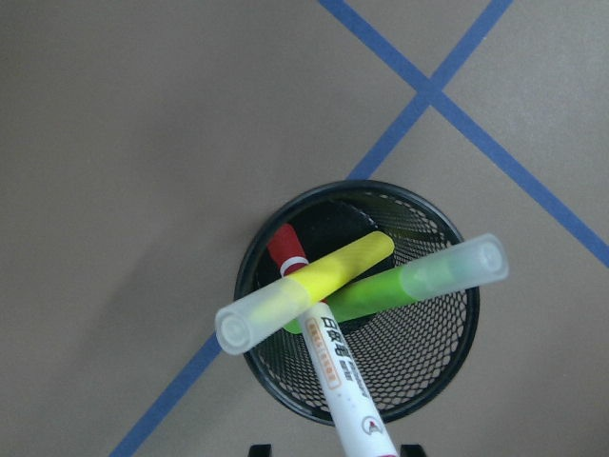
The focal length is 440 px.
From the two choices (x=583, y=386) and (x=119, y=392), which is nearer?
(x=119, y=392)

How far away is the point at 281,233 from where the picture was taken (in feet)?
0.738

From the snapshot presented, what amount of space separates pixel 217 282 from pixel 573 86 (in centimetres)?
23.7

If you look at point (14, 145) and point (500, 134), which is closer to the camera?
point (14, 145)

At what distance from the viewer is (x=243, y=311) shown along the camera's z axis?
138mm

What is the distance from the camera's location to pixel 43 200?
237mm

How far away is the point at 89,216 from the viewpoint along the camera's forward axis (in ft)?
0.787

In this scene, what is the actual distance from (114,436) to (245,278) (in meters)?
0.161

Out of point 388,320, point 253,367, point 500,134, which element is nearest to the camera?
point 253,367

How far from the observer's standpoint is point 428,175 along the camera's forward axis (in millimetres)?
255

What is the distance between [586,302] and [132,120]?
0.286 m

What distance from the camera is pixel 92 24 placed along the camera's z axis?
9.21 inches

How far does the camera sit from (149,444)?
25.0 cm

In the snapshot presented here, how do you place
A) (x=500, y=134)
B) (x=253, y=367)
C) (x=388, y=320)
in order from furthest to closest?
(x=500, y=134), (x=388, y=320), (x=253, y=367)

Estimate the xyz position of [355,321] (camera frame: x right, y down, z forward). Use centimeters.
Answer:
(2.9, 5.1, 24.9)

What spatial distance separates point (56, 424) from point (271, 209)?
0.169 metres

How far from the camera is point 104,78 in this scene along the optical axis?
0.775 ft

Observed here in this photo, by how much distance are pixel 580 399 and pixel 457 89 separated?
20.4 centimetres

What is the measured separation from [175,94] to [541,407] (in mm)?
284

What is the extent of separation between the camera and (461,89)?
254 mm

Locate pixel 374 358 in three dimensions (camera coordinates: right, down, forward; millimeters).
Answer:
(33, 61, 210)

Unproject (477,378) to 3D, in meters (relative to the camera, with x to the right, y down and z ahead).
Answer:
(0.104, 0.089, 0.266)
